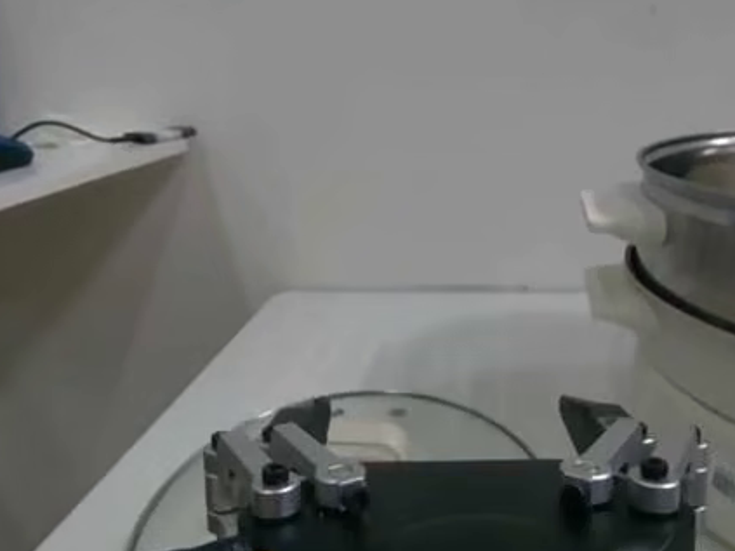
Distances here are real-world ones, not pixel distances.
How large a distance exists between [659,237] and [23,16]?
2.592ft

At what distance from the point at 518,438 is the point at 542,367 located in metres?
0.12

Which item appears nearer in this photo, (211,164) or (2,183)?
(2,183)

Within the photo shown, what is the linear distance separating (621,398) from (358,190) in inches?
15.69

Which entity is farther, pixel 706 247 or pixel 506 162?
pixel 506 162

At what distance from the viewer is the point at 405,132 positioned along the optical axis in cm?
68.5

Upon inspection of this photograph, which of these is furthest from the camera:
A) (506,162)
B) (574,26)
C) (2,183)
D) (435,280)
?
(435,280)

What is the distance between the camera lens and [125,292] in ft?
2.79

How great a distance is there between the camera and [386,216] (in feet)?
2.39

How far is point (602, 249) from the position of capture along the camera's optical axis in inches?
26.76

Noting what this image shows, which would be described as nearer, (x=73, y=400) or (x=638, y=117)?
(x=638, y=117)

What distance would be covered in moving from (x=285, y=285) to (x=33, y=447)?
559 mm

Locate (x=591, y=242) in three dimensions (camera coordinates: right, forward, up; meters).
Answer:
(0.276, 0.679, 0.040)

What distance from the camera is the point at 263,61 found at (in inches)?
27.32

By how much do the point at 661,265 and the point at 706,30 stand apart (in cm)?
38.6

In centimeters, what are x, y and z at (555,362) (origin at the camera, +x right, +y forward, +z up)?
(18.6, 54.9, -8.6)

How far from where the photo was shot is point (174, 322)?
851 mm

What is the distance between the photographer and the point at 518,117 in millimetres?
647

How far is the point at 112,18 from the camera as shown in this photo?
28.25 inches

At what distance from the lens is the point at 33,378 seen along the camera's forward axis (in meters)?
0.94

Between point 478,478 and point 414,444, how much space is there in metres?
0.29

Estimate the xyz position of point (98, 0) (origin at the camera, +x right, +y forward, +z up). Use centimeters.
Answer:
(-32.4, 71.5, 33.2)

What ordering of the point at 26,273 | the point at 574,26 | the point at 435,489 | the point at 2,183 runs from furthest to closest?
1. the point at 26,273
2. the point at 574,26
3. the point at 2,183
4. the point at 435,489
